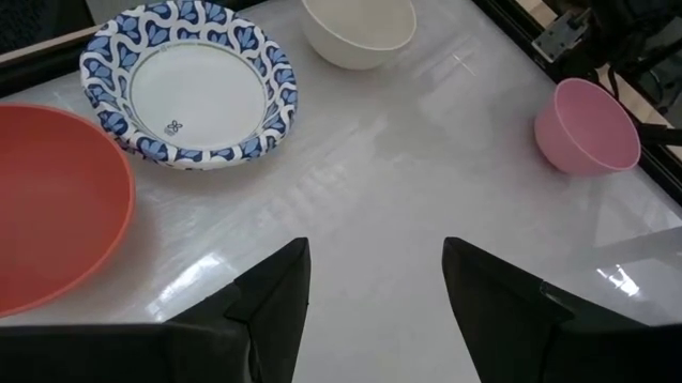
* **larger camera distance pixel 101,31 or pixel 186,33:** pixel 186,33
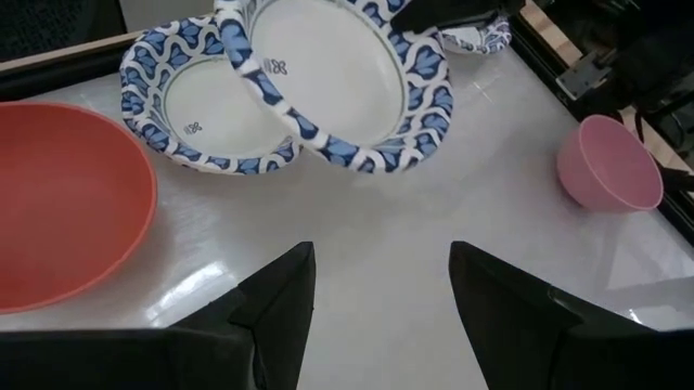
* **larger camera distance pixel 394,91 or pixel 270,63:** pixel 394,91
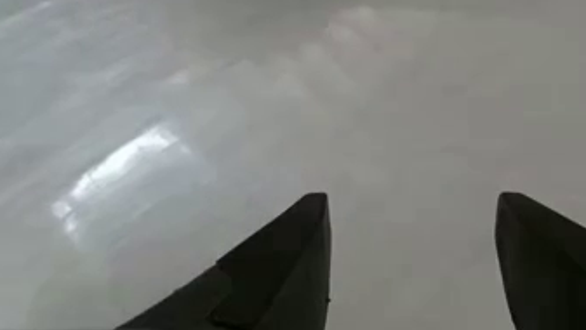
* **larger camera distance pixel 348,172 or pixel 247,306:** pixel 348,172
